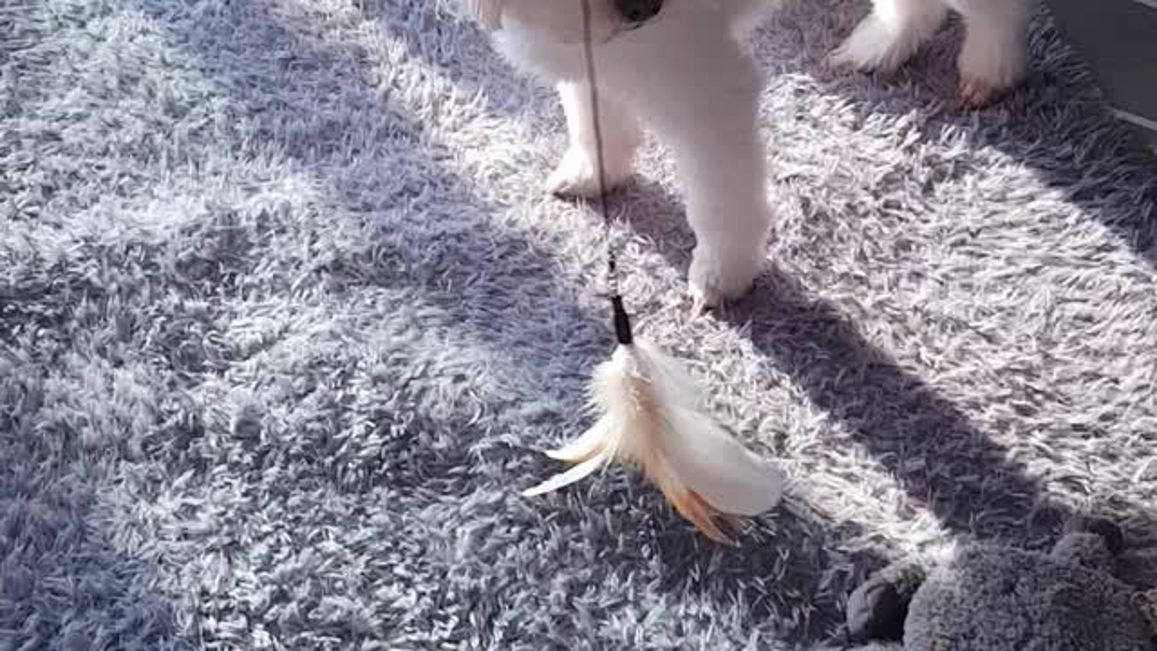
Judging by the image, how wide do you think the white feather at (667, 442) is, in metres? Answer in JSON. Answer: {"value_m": 0.041}
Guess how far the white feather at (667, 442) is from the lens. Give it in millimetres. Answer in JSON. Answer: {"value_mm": 906}
